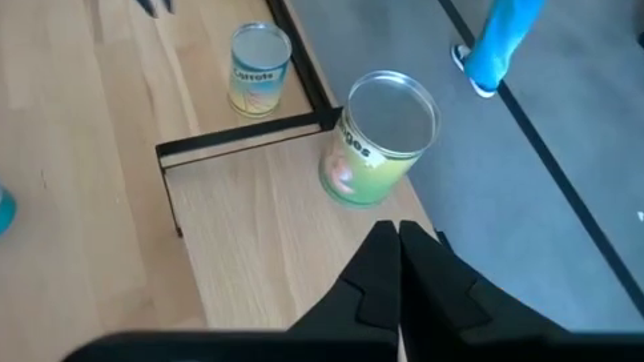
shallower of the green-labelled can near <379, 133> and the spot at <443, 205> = The green-labelled can near <379, 133>
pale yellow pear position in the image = No pale yellow pear in this image
